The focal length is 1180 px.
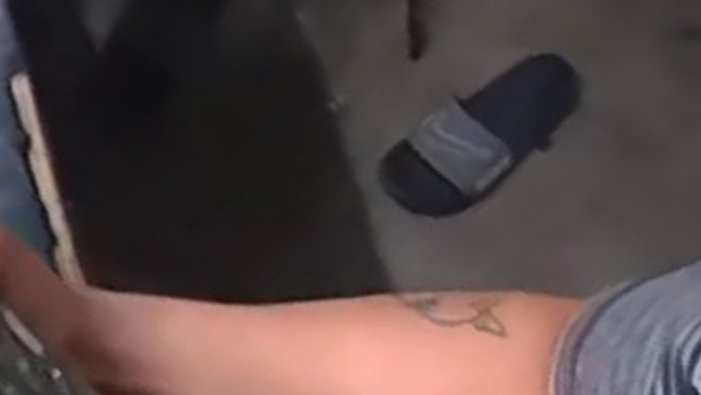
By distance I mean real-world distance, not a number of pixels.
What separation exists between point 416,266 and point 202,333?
3.235 feet

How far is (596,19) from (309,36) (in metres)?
0.38

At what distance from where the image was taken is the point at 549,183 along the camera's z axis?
4.543 feet

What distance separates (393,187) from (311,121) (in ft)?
0.41

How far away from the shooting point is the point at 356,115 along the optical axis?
4.637ft

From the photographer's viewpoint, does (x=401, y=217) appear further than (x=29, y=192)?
Yes

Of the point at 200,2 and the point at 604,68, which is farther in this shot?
the point at 604,68

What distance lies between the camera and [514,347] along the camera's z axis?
426mm

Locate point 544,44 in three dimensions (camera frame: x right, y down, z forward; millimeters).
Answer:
(253, -200, 1536)

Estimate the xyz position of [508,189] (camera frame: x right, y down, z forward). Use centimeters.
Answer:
(18.4, -1.0, 137.2)

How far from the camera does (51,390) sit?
0.32m

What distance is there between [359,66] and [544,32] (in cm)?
27.3

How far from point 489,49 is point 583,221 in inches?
10.56

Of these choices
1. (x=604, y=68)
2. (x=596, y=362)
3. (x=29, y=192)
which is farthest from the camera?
(x=604, y=68)

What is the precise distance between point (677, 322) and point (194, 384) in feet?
0.56

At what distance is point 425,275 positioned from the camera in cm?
138.7

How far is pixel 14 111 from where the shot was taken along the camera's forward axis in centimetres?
56.4

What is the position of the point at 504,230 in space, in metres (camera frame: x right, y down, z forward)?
(0.180, 0.038, 1.381)

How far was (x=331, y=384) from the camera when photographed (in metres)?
0.41

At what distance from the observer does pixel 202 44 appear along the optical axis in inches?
51.79

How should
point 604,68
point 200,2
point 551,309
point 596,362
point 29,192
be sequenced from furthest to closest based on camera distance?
point 604,68
point 200,2
point 29,192
point 551,309
point 596,362

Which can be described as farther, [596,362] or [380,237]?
[380,237]

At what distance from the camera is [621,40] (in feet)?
4.94
